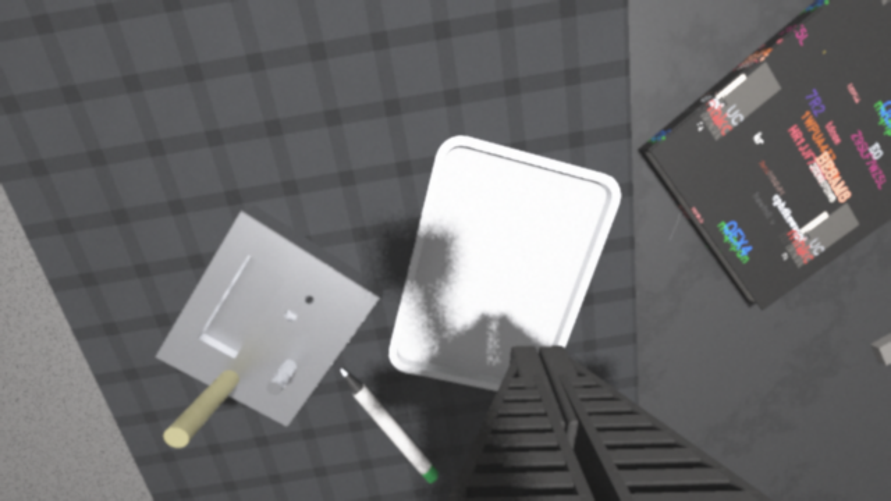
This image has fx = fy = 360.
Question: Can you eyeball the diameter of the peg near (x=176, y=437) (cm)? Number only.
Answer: 1.1

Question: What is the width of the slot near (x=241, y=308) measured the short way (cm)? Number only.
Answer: 2.2

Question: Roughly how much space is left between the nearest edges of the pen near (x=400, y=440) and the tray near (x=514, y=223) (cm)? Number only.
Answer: 2.7

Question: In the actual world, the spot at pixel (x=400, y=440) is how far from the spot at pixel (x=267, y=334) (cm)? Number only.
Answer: 10.5

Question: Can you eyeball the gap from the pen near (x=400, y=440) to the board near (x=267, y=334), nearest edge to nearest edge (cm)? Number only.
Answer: 0.7

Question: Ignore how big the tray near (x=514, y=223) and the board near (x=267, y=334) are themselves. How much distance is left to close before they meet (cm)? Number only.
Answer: 1.2

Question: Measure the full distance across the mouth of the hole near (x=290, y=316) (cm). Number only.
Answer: 0.7

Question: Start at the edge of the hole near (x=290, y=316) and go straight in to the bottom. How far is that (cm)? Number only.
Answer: 0.8

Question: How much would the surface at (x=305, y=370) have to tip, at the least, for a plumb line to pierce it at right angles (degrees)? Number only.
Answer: 0

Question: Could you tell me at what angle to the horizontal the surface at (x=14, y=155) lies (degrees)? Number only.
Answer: 0

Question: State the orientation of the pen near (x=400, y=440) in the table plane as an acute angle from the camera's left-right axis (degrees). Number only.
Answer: 57

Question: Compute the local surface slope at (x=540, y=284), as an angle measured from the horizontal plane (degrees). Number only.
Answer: 0

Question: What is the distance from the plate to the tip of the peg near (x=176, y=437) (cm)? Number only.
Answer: 4.4

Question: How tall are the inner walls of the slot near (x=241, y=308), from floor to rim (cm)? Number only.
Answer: 0.5

